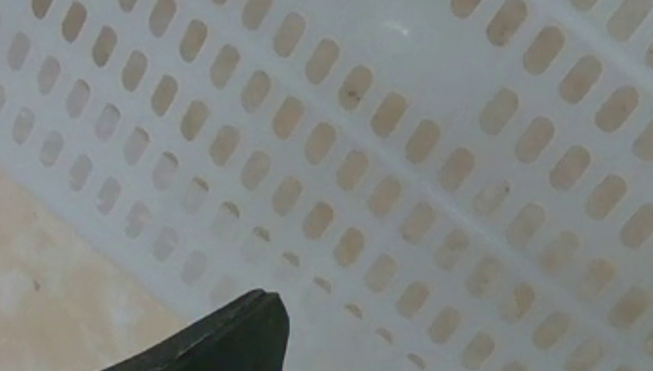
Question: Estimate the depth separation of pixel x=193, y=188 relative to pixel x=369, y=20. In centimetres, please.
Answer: 4.8

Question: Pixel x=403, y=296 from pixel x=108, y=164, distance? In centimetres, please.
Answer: 13.2

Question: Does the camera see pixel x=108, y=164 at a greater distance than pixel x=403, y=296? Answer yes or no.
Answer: Yes.

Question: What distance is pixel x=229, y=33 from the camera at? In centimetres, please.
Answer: 29.9

